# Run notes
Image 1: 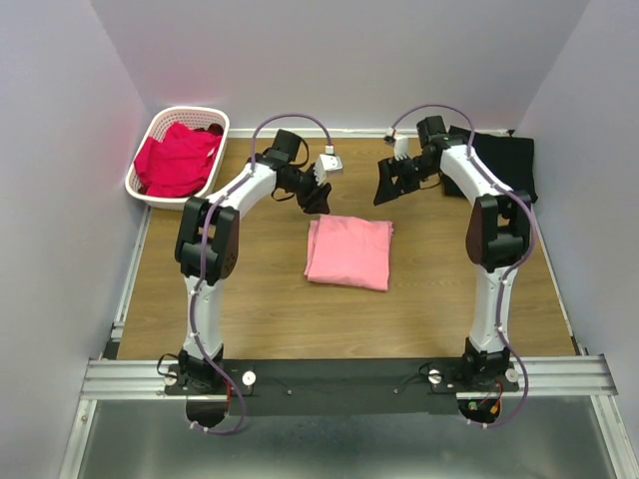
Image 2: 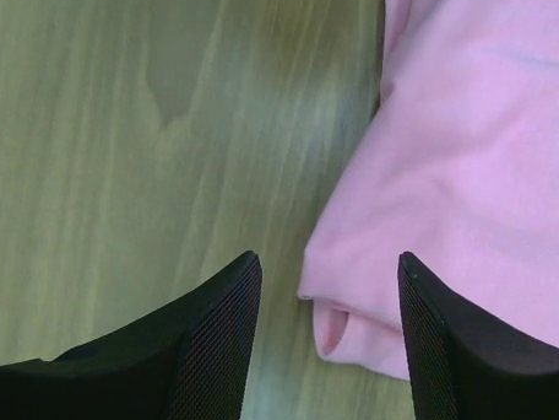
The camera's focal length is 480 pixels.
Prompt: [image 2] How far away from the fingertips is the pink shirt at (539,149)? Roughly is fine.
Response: 117 mm

